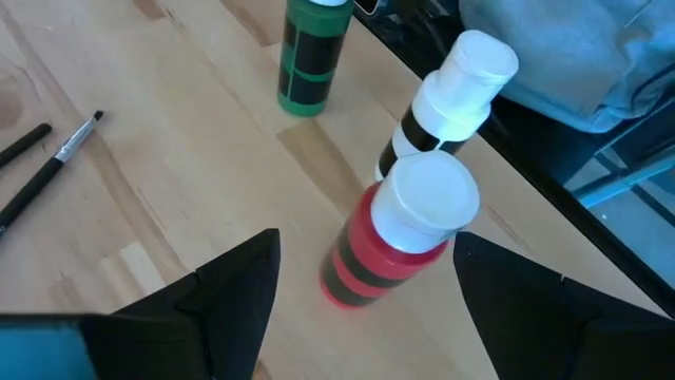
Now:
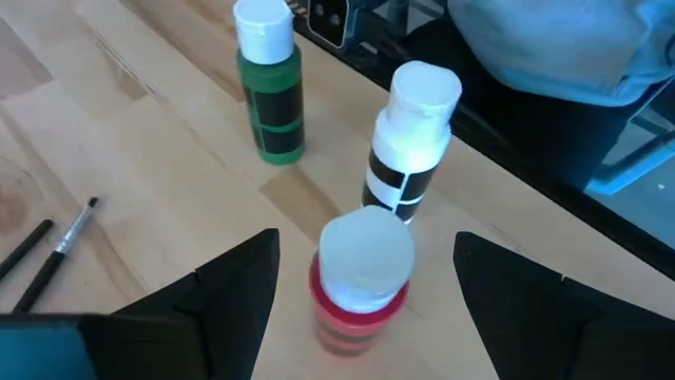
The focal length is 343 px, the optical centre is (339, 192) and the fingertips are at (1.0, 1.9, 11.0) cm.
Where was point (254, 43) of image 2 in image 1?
out of view
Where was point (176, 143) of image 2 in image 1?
[193, 73]
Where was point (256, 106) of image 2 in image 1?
[297, 46]
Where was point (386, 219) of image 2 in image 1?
[451, 167]
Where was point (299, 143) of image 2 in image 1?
[323, 97]
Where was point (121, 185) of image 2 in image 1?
[128, 104]
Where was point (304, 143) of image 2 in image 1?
[327, 99]
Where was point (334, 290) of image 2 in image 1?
[383, 224]
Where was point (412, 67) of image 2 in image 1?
[474, 35]
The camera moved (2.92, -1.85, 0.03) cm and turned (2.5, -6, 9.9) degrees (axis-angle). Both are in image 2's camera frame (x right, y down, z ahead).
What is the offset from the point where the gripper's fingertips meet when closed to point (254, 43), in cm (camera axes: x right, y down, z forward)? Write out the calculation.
In image 1: out of view, so can't triangulate
Depth by eye ≈ 15.7 cm
Right of the camera = (x − centre x) × depth ÷ focal length = (254 − 339) × 15.7 ÷ 343 = -3.9 cm
Down from the camera = (y − centre y) × depth ÷ focal length = (43 − 192) × 15.7 ÷ 343 = -6.8 cm
From the fingertips = (right, down, depth) − fingertips = (-3.9, -6.8, 15.7) − (1.0, 1.9, 11.0) = (-4.9, -8.7, 4.7) cm
Between the fingers? no
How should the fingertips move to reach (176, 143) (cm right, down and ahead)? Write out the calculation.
In image 1: (193, 73)
Lens distortion: small
Without the rotation = (193, 73) rotated by (-2.5, 6, -9.9) degrees = (219, 116)
Disparity in x = 219 − 176 = 43 px
Pixels from centre = 219 − 339 = -120 px
Depth = (focal length × move right − pixels from centre × move ahead) ÷ disparity = (343 × 2.92 − (-120) × 0.03) ÷ 43 = (1001.56 − (-3.6)) ÷ 43 = 1005.16 ÷ 43 = 23.4 cm
Right of the camera = (x − centre x) × depth ÷ focal length = (176 − 339) × 23.4 ÷ 343 = -11.1 cm
Down from the camera = (y − centre y) × depth ÷ focal length = (143 − 192) × 23.4 ÷ 343 = -3.3 cm
From the fingertips = (right, down, depth) − fingertips = (-11.1, -3.3, 23.4) − (1.0, 1.9, 11.0) = (-12.1, -5.2, 12.4) cm
Between the fingers? no
